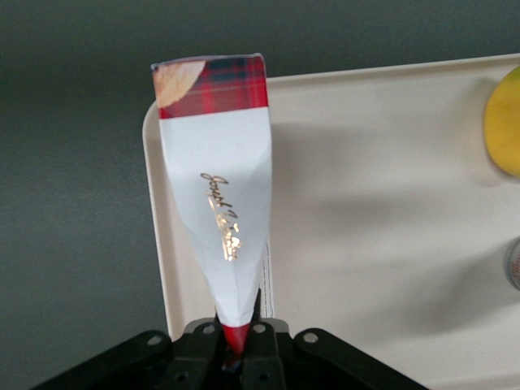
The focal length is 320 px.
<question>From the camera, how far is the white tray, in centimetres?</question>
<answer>Roughly 25.4 centimetres from the viewpoint.</answer>
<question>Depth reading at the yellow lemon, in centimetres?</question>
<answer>Its depth is about 23.2 centimetres.</answer>
